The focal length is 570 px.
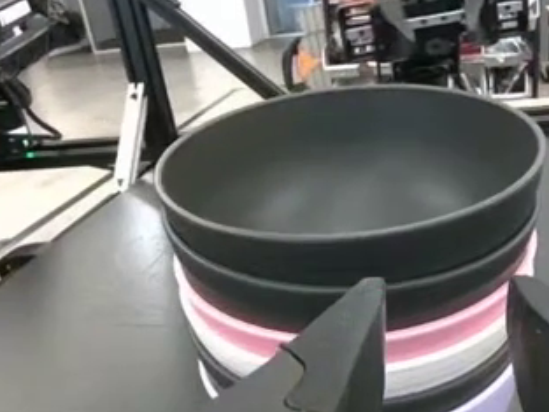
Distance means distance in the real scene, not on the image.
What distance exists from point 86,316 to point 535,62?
7.164 ft

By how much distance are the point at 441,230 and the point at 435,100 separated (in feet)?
0.39

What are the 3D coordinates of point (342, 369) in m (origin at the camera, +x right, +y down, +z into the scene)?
(0.008, 0.020, 0.068)

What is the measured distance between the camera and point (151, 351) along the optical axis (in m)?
0.40

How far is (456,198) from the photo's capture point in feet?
0.83

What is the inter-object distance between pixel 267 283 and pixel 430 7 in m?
0.43

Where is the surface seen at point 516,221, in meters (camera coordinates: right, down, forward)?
(0.077, 0.005, 0.172)

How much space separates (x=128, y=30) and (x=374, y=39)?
0.34 m

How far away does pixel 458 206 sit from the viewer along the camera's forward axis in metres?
0.25

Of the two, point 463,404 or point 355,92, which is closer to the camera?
point 463,404

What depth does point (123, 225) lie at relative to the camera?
61.2cm

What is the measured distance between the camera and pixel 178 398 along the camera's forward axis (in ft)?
1.15

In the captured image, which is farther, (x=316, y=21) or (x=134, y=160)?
(x=316, y=21)

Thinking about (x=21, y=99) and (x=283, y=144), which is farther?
(x=21, y=99)

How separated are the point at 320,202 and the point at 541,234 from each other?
262 mm

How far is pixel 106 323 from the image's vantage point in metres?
0.44

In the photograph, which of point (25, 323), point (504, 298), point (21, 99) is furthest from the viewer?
point (21, 99)

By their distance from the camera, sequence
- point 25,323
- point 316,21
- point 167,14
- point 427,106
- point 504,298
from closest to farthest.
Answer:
point 504,298, point 427,106, point 25,323, point 167,14, point 316,21

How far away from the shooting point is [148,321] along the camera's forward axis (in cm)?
43.5

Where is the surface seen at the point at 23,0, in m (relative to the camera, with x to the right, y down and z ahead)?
(-0.343, -0.289, 0.884)

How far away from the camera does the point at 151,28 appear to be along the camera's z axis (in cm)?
75.4

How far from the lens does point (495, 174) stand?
23.4 centimetres

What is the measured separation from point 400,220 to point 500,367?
0.09 metres
